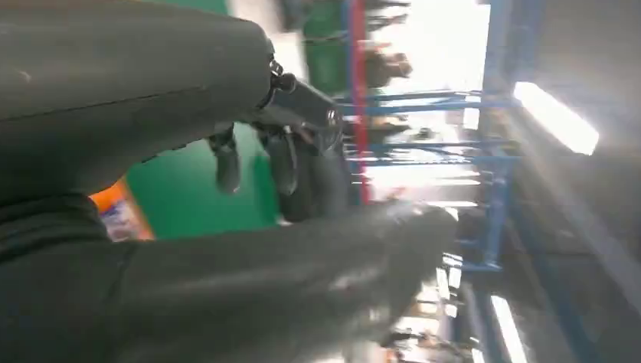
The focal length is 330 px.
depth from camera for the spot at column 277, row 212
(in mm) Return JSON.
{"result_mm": 1064}
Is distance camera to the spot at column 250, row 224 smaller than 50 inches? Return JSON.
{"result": true}
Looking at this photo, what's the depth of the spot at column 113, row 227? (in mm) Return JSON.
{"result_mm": 374}
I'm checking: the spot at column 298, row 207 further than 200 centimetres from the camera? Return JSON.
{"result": false}
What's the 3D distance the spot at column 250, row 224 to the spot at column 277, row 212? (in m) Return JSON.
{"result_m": 0.212}
